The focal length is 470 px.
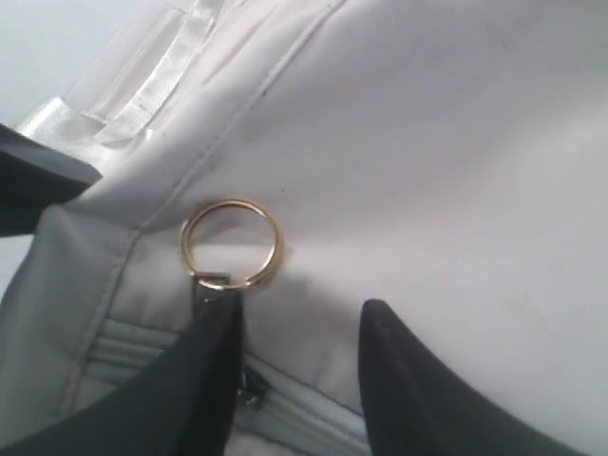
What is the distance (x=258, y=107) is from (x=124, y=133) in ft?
0.614

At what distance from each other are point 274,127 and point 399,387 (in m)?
0.097

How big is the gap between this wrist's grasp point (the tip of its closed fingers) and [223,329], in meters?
0.030

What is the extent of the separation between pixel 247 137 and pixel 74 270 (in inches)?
2.55

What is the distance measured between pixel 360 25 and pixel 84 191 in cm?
10.5

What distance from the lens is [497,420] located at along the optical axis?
7.0 cm

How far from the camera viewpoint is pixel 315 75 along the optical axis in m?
0.156

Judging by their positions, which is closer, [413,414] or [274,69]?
[413,414]

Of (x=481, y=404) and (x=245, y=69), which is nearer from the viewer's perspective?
(x=481, y=404)

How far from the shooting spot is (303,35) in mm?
153

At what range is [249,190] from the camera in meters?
0.153

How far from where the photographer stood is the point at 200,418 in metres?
0.075

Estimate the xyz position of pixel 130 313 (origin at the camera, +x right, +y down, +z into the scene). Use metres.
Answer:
(-0.050, 0.030, 0.138)

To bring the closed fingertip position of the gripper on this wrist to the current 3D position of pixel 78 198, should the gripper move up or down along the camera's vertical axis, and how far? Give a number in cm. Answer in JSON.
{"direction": "up", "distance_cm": 3.5}

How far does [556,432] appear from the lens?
128 mm

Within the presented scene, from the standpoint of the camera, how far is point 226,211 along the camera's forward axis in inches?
5.95

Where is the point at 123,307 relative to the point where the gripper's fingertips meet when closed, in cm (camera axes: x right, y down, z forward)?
(-5.2, -0.3, 1.8)

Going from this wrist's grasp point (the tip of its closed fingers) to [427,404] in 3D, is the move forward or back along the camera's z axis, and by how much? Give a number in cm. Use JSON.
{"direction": "back", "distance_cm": 4.7}

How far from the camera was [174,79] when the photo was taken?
0.330 m

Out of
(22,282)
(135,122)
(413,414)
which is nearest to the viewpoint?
(413,414)

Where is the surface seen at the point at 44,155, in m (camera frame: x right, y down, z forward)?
(-0.077, -0.016, 0.140)

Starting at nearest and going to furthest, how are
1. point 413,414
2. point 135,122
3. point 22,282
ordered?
point 413,414
point 22,282
point 135,122

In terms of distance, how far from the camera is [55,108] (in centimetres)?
18.1

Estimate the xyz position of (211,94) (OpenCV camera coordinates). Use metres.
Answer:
(-0.029, -0.036, 0.149)

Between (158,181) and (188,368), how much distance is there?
7.6 centimetres

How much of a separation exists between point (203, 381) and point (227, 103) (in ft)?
0.309

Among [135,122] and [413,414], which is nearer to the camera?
[413,414]
